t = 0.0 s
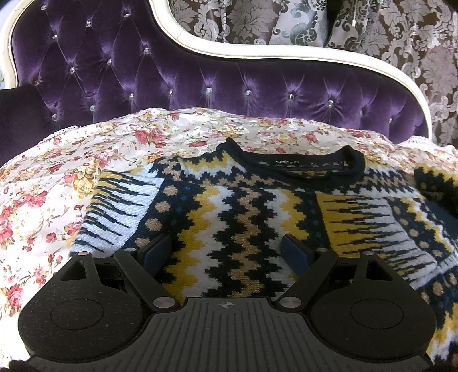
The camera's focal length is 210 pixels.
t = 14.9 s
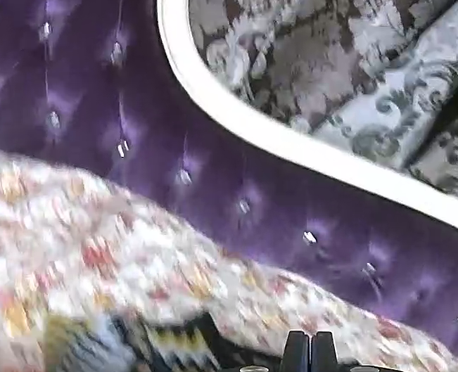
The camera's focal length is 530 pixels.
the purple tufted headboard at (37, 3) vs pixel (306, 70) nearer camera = The purple tufted headboard at (37, 3).
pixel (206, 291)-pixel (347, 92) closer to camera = Pixel (206, 291).
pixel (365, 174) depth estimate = 69.1 cm.
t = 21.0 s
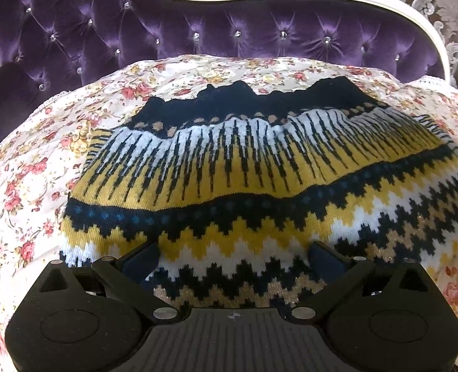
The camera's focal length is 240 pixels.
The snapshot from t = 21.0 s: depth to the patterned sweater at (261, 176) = 15.7 cm.
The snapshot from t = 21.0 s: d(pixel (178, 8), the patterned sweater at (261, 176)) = 45.9 cm.
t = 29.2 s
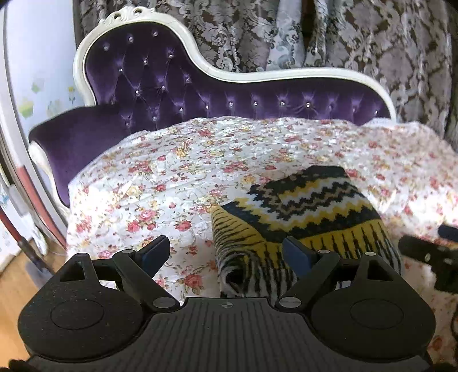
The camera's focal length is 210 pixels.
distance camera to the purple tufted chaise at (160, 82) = 68.0 cm.
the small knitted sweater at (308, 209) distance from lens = 24.0 cm.
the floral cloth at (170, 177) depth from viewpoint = 40.9 cm.
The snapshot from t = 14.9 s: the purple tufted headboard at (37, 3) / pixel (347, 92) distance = 41.3 cm.
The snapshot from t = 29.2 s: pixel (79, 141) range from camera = 51.4 cm.
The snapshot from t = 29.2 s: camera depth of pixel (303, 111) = 67.2 cm.
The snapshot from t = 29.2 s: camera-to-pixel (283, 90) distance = 66.3 cm.
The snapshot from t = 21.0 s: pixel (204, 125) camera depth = 20.0 cm.
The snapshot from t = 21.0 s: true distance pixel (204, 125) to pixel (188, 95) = 12.2 cm.
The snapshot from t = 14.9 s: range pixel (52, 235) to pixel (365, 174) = 41.4 cm.
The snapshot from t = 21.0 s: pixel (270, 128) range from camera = 19.5 cm.
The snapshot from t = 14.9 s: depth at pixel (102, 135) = 65.1 cm.
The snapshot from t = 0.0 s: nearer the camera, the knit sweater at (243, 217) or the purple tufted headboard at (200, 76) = The knit sweater.
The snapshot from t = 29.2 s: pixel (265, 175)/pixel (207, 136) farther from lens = Pixel (207, 136).
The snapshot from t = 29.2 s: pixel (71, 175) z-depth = 48.5 cm.
